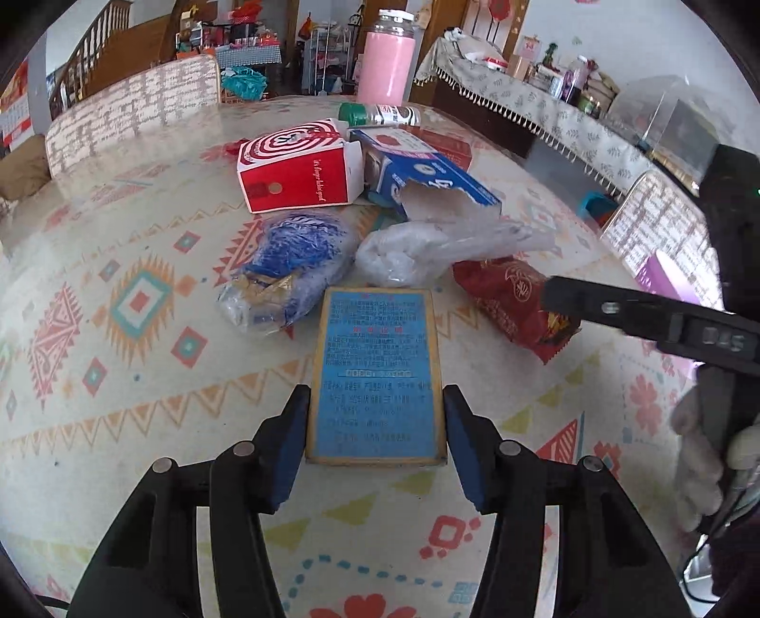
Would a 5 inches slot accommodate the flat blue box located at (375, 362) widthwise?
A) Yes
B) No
A) Yes
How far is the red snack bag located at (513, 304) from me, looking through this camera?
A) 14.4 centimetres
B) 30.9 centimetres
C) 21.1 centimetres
A) 14.4 centimetres
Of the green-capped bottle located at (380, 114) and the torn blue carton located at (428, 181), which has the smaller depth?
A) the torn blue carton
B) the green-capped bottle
A) the torn blue carton
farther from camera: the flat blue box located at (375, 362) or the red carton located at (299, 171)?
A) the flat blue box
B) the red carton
B) the red carton
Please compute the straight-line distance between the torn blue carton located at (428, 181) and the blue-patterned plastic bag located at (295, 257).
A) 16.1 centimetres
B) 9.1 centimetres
B) 9.1 centimetres
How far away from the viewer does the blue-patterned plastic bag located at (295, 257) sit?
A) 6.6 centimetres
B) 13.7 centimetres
B) 13.7 centimetres
